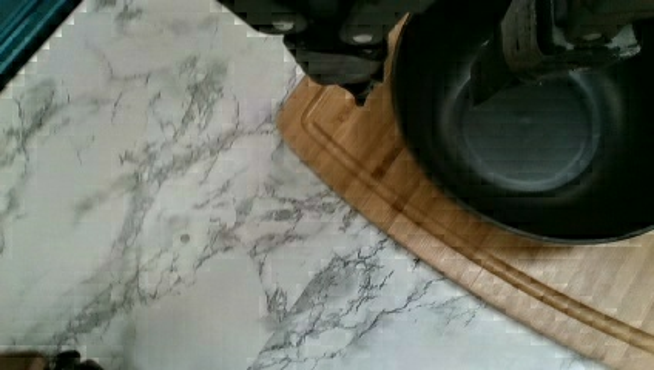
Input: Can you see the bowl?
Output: yes
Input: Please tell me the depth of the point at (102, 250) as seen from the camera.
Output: approx. 33.8 centimeters
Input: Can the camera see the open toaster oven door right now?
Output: no
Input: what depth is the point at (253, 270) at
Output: approx. 32.0 centimeters
